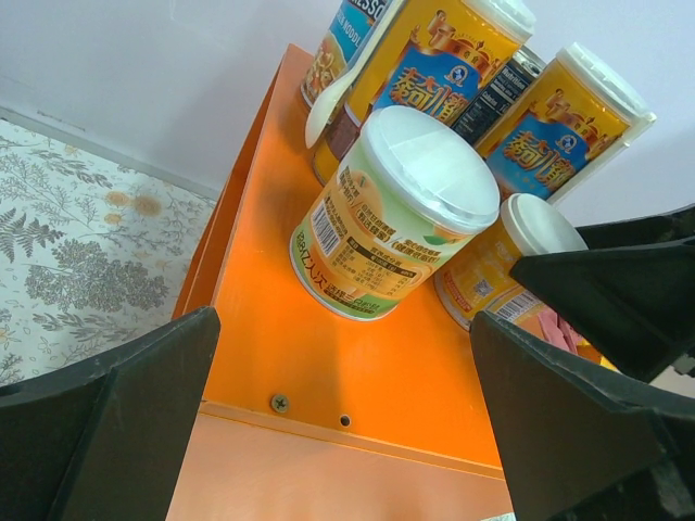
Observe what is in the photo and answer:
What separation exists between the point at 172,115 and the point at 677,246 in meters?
0.64

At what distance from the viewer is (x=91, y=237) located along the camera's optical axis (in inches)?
21.80

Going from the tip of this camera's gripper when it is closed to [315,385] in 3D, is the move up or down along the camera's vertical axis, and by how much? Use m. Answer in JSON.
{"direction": "down", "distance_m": 0.035}

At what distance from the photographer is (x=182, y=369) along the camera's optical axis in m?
0.12

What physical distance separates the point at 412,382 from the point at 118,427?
158 mm

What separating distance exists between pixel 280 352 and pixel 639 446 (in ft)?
0.50

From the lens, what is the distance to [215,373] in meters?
0.17

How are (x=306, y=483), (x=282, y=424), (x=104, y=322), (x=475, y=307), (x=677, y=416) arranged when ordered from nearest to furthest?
(x=677, y=416) < (x=282, y=424) < (x=306, y=483) < (x=475, y=307) < (x=104, y=322)

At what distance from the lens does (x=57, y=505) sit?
75mm

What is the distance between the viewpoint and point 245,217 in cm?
23.0

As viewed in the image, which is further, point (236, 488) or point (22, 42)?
point (22, 42)

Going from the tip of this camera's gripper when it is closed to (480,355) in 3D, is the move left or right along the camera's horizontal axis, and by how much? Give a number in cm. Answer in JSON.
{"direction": "right", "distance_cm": 4.6}

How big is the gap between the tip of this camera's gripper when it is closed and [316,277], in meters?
0.07

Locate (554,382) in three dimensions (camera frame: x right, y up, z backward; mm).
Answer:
(42, -24, -86)

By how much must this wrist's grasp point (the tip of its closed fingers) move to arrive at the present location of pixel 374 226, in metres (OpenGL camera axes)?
(0.014, 0.036, -0.034)

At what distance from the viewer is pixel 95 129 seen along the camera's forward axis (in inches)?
25.07

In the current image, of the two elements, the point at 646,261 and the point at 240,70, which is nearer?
the point at 646,261

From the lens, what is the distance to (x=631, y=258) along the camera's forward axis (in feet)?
0.62

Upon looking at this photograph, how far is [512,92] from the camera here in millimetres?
311

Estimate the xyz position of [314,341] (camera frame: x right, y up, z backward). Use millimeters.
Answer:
(-18, -36, -206)

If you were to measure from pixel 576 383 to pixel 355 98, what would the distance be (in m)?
0.21

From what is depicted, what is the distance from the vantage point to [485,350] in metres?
0.13

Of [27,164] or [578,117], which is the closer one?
[578,117]

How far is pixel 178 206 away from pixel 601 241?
586mm

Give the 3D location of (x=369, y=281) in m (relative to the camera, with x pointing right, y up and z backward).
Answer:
(0.009, -0.007, -0.205)

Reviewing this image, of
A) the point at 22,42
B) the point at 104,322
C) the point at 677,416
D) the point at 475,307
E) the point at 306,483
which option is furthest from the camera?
the point at 22,42

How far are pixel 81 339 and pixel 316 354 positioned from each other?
400mm
